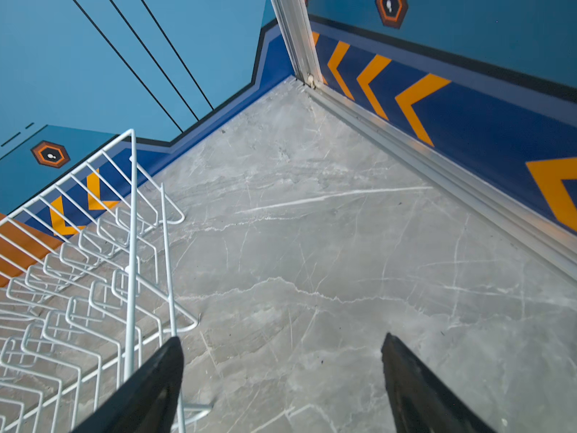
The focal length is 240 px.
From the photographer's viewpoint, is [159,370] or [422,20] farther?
[422,20]

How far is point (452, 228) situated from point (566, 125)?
10.3 centimetres

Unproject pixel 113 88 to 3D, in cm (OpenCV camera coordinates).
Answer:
(-28.0, -19.1, 37.5)

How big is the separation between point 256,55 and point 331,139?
245 millimetres

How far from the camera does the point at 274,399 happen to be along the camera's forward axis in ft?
0.674

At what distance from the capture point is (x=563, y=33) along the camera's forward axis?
16.0 centimetres

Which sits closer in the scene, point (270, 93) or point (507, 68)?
point (507, 68)

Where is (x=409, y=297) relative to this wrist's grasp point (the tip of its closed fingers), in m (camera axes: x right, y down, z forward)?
(0.105, 0.016, 0.113)

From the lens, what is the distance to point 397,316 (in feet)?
0.674

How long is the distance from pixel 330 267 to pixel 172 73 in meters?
0.394

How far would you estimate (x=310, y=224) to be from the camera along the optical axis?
0.278m

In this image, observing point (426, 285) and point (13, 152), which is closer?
point (426, 285)

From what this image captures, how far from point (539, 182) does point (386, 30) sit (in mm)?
216

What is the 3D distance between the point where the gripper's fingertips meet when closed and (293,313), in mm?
145

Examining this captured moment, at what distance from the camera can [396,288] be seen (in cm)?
21.6

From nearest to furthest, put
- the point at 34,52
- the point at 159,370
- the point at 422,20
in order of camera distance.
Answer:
1. the point at 159,370
2. the point at 422,20
3. the point at 34,52

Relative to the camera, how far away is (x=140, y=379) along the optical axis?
0.071m

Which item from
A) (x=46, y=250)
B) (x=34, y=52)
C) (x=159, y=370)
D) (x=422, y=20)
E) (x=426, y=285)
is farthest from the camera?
(x=46, y=250)

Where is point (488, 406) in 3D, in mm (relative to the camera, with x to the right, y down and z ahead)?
(130, 115, 164)

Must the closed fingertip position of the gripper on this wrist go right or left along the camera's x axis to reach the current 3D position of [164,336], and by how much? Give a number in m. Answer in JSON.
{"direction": "left", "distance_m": 0.136}

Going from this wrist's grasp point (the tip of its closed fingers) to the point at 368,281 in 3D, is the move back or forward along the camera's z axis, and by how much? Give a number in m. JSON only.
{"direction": "forward", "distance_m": 0.131}

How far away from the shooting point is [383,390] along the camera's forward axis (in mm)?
185

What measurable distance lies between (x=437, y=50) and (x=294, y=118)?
0.664ft

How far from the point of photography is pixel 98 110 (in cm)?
38.3

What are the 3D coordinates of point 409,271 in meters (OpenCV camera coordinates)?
(0.106, 0.045, 0.218)

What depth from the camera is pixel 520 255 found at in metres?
0.197

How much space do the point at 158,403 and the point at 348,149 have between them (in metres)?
0.297
